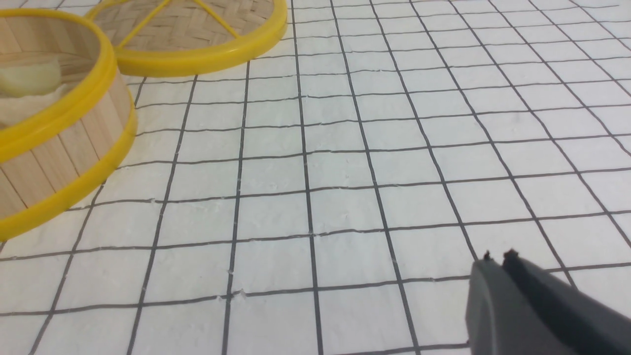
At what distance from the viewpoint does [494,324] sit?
3.30 inches

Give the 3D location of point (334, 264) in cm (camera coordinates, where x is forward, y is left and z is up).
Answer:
(26.2, -0.6, -4.6)

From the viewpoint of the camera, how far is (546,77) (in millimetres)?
409

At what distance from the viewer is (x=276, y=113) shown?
379 mm

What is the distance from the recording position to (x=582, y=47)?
45.1 cm

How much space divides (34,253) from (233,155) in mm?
141

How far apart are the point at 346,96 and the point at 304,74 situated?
5.7cm

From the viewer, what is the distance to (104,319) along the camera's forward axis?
23.9 cm

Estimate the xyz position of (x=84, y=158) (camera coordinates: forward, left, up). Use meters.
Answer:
(0.300, 0.161, 0.018)

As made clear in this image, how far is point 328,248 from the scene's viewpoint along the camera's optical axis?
0.887 feet

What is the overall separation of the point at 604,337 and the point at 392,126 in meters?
0.292

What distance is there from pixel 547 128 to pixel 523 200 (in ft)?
0.300

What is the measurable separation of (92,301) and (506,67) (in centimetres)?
39.0

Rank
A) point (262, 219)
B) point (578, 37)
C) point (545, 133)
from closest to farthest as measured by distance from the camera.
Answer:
1. point (262, 219)
2. point (545, 133)
3. point (578, 37)

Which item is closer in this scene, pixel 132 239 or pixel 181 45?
pixel 132 239

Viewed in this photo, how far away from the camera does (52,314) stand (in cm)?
24.3

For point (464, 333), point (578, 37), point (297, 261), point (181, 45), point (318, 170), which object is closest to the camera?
point (464, 333)

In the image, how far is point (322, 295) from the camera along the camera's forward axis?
247 millimetres

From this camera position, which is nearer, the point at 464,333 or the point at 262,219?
the point at 464,333

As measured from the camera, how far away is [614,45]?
17.75 inches

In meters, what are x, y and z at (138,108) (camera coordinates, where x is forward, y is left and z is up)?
(0.388, 0.161, 0.067)

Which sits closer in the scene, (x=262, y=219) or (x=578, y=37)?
(x=262, y=219)

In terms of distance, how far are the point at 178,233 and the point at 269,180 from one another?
0.235ft
